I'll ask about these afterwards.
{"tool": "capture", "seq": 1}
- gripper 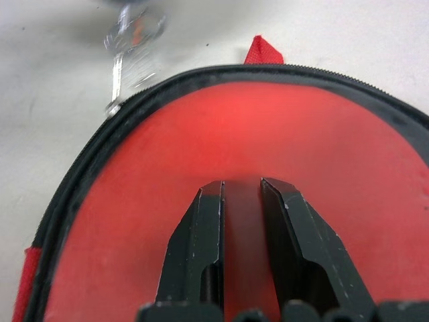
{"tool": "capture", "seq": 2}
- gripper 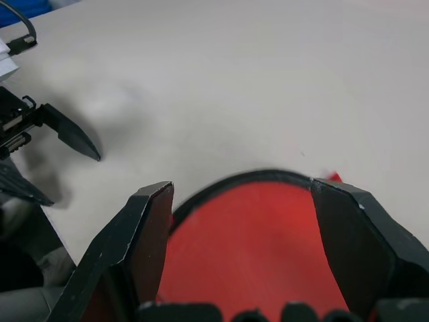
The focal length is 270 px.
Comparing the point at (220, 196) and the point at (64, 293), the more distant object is the point at (220, 196).
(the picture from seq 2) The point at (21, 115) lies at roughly 235 millimeters from the camera.
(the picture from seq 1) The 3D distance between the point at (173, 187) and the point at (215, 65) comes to 70 millimeters.
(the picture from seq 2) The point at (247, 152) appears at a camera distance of 262 millimeters.
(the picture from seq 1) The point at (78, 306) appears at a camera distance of 84 millimeters.
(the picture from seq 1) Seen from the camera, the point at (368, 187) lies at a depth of 102 millimeters.
